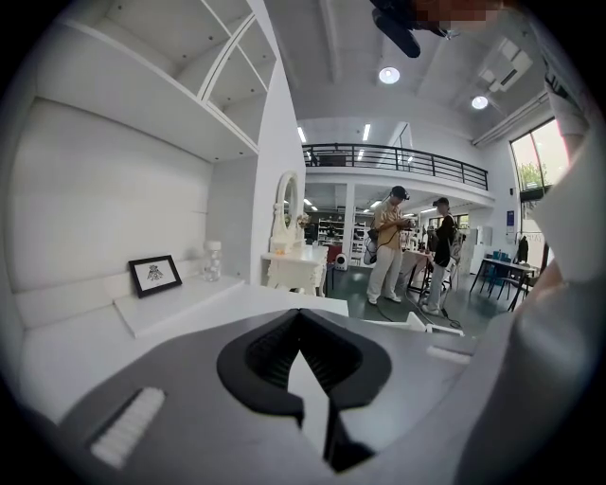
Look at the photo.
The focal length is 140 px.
Determine the additional camera distance of the spot at pixel x=418, y=280 over the spot at pixel x=211, y=248. -> 206 centimetres
What's the length of the vector from the spot at pixel x=418, y=280 to the spot at pixel x=259, y=223? -> 337 centimetres
Depth estimate for the spot at pixel x=364, y=203, please. -> 492 centimetres
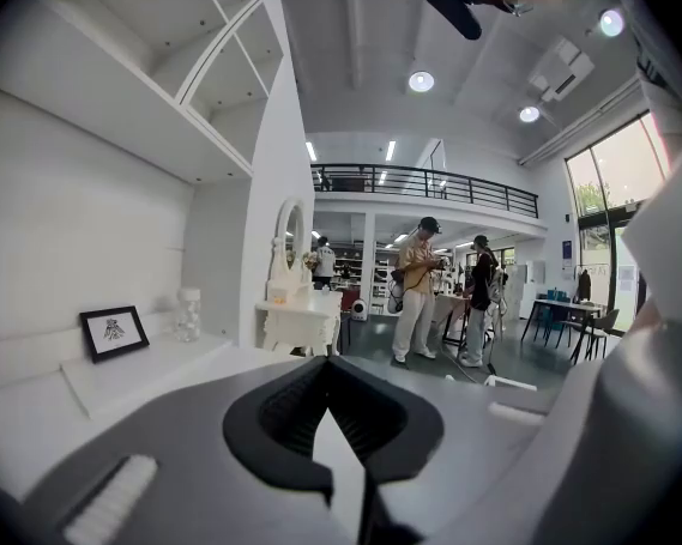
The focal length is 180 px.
Determine the additional camera distance of the spot at pixel x=360, y=291 over the spot at pixel x=254, y=271. -> 323 centimetres
What's the length of the vector from the spot at pixel x=430, y=191 to the spot at pixel x=453, y=167? -> 132 centimetres
Depth estimate for the spot at pixel x=475, y=231, please. -> 501 centimetres
